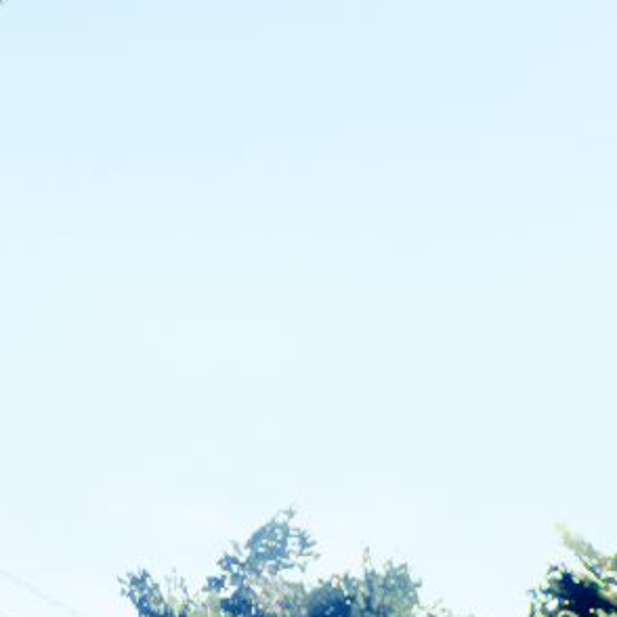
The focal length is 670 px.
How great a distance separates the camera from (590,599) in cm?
1103

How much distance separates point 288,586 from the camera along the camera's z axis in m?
18.7

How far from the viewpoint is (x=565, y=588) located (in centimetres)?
1145

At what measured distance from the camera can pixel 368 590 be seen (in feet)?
61.2

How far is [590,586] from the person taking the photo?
11.0 meters
